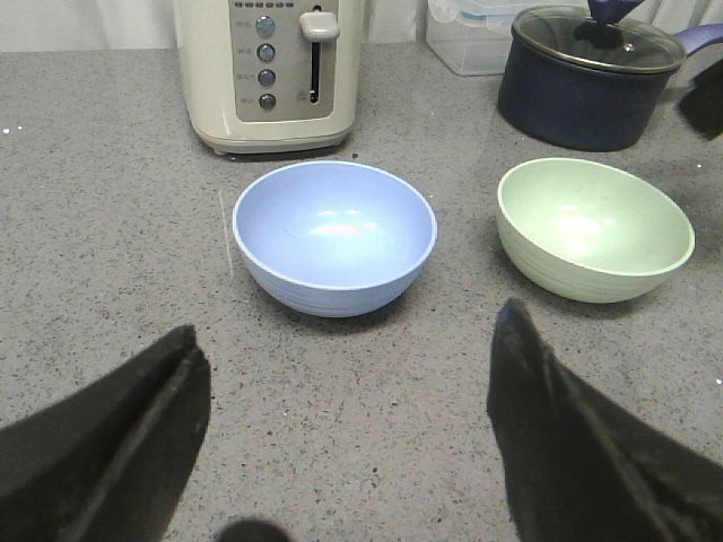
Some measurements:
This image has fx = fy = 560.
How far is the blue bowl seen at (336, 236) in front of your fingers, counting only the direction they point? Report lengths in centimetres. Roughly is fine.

29 centimetres more.

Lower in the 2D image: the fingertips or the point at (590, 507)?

The point at (590, 507) is lower in the 2D image.

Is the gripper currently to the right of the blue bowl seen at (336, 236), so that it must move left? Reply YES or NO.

YES

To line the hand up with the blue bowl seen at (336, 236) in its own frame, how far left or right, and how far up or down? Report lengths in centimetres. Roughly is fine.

Move 1 centimetre left and 7 centimetres down.

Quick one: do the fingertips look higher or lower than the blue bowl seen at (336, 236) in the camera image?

In the camera image, the fingertips appear lower than the blue bowl seen at (336, 236).

